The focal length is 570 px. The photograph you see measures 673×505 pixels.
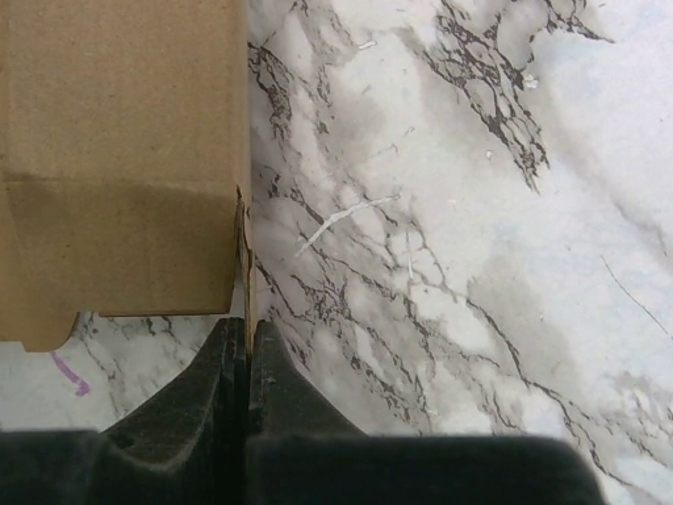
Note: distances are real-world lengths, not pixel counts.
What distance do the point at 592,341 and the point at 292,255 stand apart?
110 mm

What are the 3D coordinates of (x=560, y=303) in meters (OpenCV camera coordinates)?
(0.078, 0.018, 0.210)

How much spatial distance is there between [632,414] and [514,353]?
0.150ft

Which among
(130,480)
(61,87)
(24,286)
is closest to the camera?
(130,480)

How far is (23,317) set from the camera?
203 mm

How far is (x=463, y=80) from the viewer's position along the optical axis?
0.21 m

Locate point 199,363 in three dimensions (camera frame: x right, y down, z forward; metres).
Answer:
(-0.026, 0.021, 0.106)

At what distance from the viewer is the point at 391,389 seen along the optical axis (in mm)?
208

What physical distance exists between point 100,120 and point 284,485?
9.7 centimetres

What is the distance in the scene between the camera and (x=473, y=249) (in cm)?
21.0

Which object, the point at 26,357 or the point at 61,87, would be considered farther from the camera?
the point at 26,357

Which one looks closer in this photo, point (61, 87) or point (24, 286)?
point (61, 87)

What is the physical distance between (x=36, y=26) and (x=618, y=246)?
19.4 centimetres

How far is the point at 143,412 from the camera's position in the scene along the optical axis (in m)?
0.08

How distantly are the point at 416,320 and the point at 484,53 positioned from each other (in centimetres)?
9.9

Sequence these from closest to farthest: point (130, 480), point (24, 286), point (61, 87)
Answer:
point (130, 480) < point (61, 87) < point (24, 286)

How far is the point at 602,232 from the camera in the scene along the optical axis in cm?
21.1

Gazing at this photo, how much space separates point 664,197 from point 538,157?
0.04 metres

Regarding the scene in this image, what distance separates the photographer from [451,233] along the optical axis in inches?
8.26

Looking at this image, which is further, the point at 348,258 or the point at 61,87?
the point at 348,258

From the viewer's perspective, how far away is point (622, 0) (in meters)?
0.21

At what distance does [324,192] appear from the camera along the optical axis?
0.685 ft

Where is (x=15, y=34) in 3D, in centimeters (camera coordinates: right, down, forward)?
(-6.3, -4.3, 10.5)
